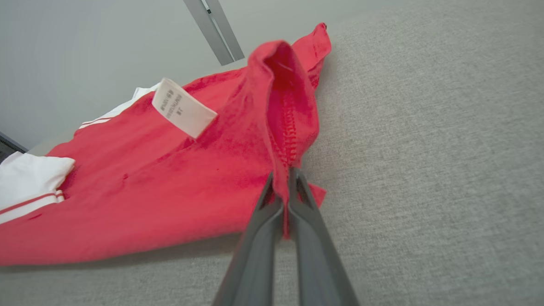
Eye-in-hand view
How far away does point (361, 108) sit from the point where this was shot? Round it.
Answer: 18 cm
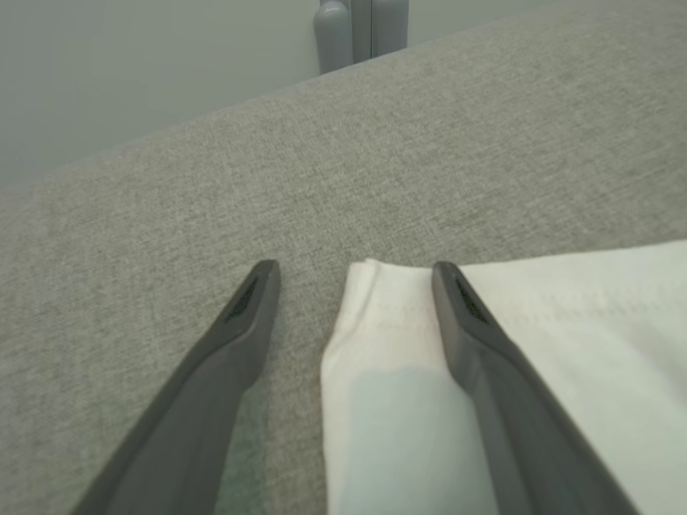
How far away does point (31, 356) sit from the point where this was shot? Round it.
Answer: 9 cm
